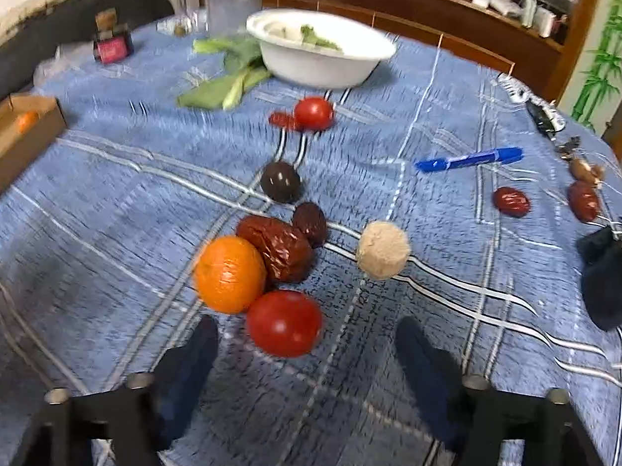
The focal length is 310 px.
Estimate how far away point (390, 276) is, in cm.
15.6
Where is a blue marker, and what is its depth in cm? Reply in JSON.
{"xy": [467, 159], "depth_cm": 22.0}
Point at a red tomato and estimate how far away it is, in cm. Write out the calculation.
Position in the image: (283, 323)
Edge pixels: (245, 324), (322, 324)
Size in pixels = 322 - 245 = 77 px
True size ~ 3.2 cm
Depth = focal length * true size / size in pixels = 310 * 3.2 / 77 = 12.9 cm
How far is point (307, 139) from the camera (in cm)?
21.9
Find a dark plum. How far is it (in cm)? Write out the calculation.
Position in the image: (280, 181)
Edge pixels: (280, 161), (280, 202)
Size in pixels = 202 - 161 = 41 px
True size ~ 2.5 cm
Depth = focal length * true size / size in pixels = 310 * 2.5 / 41 = 18.9 cm
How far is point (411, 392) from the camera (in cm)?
12.4
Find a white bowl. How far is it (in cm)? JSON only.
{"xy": [325, 64], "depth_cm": 23.6}
